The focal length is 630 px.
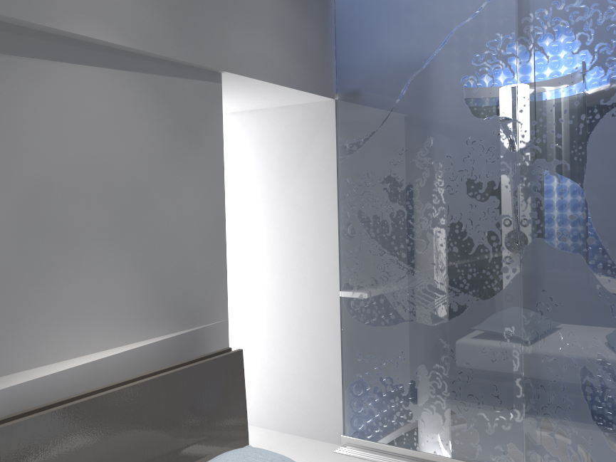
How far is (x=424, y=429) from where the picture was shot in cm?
336

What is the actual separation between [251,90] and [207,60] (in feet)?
1.97

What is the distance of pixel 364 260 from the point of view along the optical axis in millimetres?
3511

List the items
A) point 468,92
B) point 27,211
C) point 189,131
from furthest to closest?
point 468,92
point 189,131
point 27,211

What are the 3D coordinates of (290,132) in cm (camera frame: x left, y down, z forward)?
(10, -59, 377)

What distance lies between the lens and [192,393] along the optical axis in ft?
7.71

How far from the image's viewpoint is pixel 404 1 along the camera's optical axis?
3.30m

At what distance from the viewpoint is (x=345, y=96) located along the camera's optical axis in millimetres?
3525

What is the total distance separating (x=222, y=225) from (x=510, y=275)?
1407 millimetres

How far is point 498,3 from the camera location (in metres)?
3.02

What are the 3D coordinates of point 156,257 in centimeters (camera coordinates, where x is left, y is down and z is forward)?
(59, 10, 249)

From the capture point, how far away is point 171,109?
100 inches

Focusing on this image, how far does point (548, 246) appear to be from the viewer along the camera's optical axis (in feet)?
9.61

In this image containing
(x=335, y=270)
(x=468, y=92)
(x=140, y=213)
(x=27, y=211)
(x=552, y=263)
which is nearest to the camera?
(x=27, y=211)

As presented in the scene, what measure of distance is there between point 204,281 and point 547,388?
1.67 metres

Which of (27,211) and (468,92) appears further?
(468,92)

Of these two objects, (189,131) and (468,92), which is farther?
(468,92)

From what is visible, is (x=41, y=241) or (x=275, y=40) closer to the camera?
(x=41, y=241)

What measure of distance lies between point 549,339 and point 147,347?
182cm

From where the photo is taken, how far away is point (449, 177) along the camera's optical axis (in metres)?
3.21

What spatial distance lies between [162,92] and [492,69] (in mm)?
1597

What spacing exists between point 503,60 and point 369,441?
7.08ft

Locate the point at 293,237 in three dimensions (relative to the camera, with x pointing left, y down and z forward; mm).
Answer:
(90, 38, 3806)
